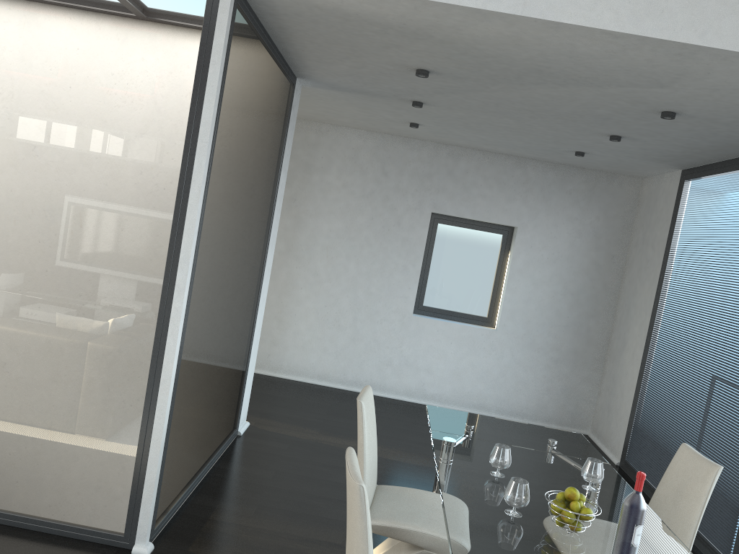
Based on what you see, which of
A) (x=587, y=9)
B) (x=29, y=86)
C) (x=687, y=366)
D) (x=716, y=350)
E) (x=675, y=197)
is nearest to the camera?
(x=587, y=9)

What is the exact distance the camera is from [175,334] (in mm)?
2989

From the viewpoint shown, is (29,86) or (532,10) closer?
(532,10)

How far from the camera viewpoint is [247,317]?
14.7 feet

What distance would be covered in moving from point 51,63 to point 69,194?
0.60 metres

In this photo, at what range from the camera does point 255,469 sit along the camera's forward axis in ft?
14.0

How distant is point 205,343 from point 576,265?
436 centimetres

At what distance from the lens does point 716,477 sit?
2.78 m

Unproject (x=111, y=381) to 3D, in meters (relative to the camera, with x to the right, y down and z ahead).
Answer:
(-1.22, 0.50, 3.02)

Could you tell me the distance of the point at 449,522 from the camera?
227 cm

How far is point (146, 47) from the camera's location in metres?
2.91

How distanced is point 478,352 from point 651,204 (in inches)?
87.9

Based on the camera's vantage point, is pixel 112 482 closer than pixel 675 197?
Yes

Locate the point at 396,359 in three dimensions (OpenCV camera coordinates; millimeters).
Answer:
(285, 870, 6739)

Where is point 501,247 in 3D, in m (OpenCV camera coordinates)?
(1.41, -0.31, 6.81)

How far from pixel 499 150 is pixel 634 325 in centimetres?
212

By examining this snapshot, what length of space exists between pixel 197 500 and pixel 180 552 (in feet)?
1.86

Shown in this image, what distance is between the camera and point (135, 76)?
292 centimetres

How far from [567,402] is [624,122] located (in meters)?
3.41

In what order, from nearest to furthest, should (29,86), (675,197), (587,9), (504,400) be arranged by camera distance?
(587,9) < (29,86) < (675,197) < (504,400)

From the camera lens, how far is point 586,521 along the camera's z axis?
2348mm

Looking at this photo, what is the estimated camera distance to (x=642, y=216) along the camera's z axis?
6.32 meters

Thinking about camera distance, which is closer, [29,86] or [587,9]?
[587,9]
